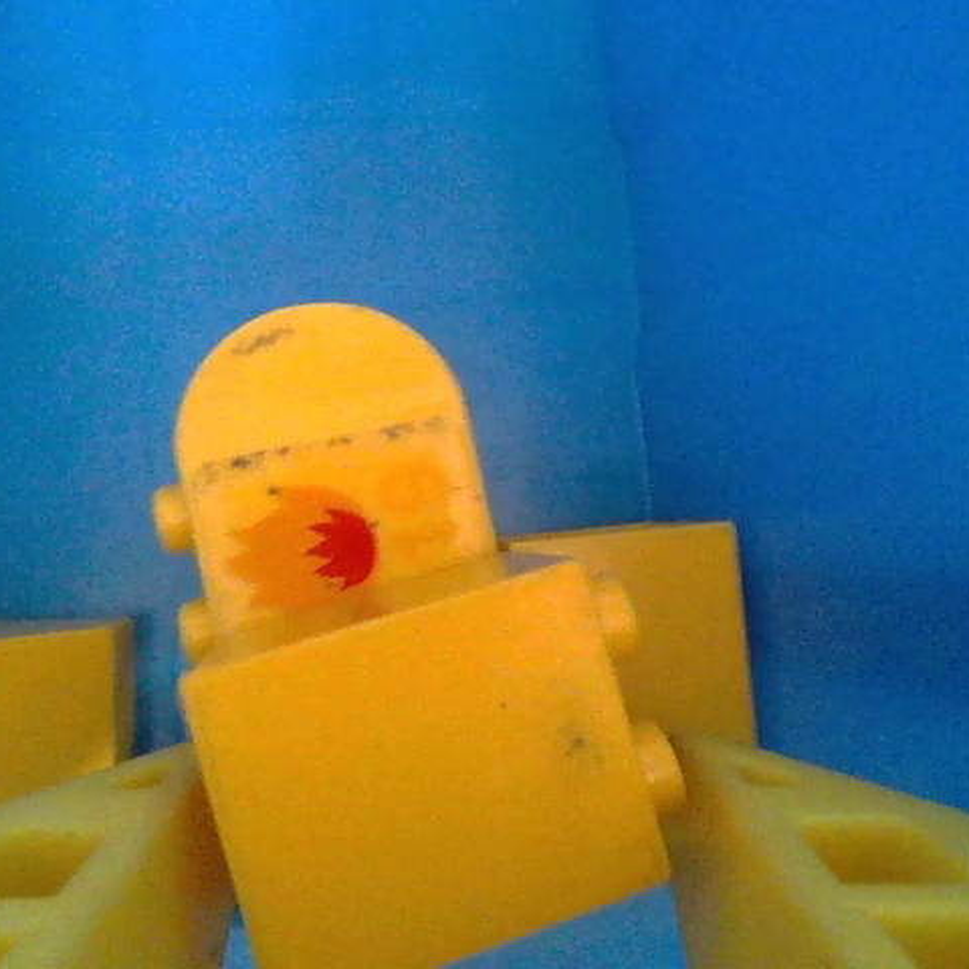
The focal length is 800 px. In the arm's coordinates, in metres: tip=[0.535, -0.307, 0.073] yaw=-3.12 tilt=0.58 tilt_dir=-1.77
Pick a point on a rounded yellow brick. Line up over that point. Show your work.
Rounded yellow brick: at (328, 487)
Where the gripper would land: (448, 783)
Error right in the image ≈ -0.014 m
Error up in the image ≈ 0.036 m
Image right, in the arm's axes = (cos(yaw), sin(yaw)) = (cos(-3.12), sin(-3.12)) = (-1.000, -0.022)
Image up, in the arm's axes = (-sin(yaw), cos(yaw)) = (0.022, -1.000)
Move = error right × image right + error up × image up = -0.014 × (-1.000, -0.022) + 0.036 × (0.022, -1.000) = (0.015, -0.036) m
New position = tip + move = (0.535, -0.307) + (0.015, -0.036) = (0.550, -0.343) m
Distance to move = √(0.015² + (-0.036)²) = 0.039 m
Lined up to begin with (within 0.02 m)? 0.039 ≥ 0.02, so no
